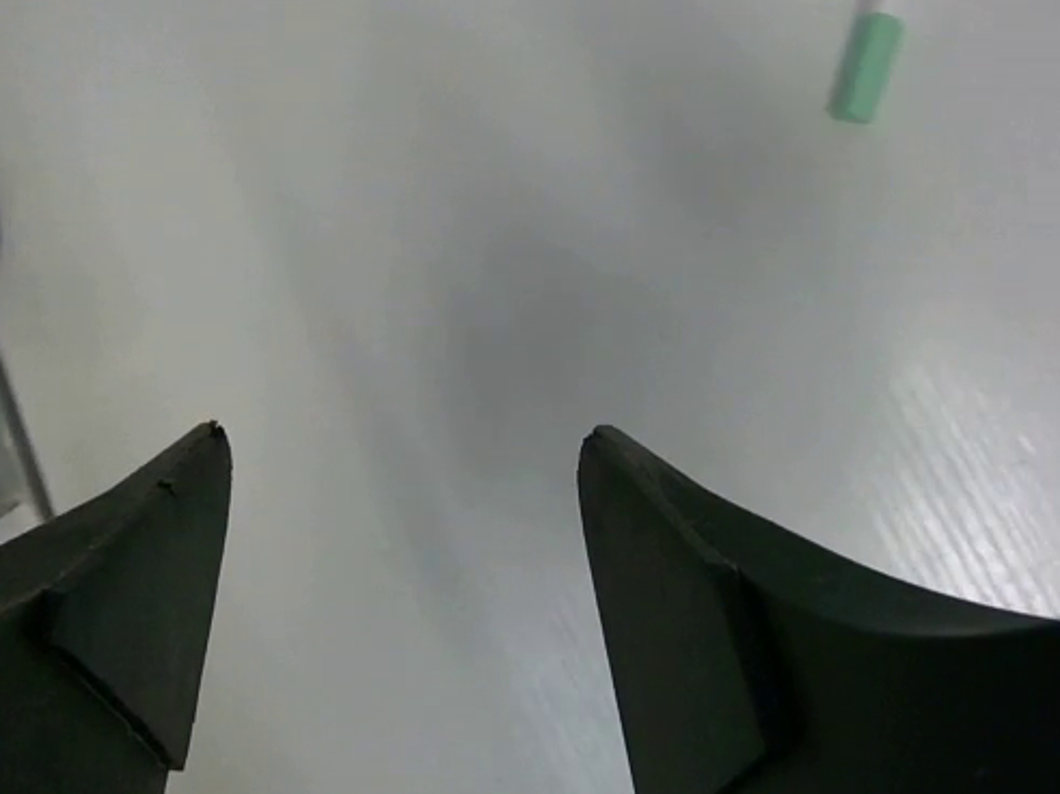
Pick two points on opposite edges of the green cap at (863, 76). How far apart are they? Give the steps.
Actual span ≈ 3.3 cm
Endpoints: (849, 121), (883, 14)
Span in pixels = √((883 - 849)² + (121 - 14)²) = 112 px
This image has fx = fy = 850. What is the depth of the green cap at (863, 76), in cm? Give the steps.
Depth = focal length · actual span / span in pixels = 850 · 3.3 / 112 = 25.0 cm
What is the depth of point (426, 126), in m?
0.32
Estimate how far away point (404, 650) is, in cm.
32.2
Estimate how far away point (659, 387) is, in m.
0.28
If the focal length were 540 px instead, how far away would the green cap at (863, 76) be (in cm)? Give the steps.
Depth = focal length · actual span / span in pixels = 540 · 3.3 / 112 = 15.9 cm
